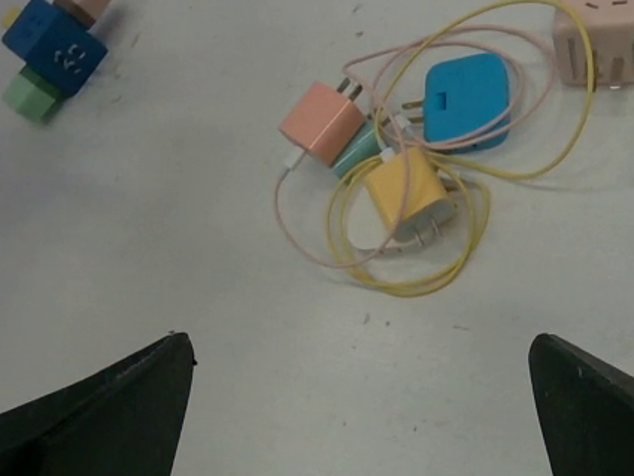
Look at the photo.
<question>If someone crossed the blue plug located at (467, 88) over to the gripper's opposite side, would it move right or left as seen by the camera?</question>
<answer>left</answer>
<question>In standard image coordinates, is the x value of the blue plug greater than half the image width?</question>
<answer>yes</answer>
